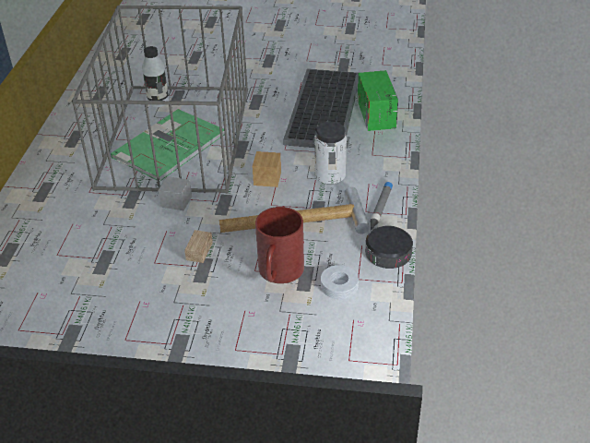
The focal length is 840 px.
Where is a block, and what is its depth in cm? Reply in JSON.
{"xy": [266, 169], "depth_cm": 166.0}
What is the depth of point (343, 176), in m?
1.687
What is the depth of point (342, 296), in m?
1.443
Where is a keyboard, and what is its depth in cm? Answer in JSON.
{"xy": [321, 104], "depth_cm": 188.1}
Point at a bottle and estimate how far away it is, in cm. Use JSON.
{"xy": [154, 77], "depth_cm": 186.8}
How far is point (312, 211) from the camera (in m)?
1.587
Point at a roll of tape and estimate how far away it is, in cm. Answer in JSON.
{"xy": [339, 289], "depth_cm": 143.9}
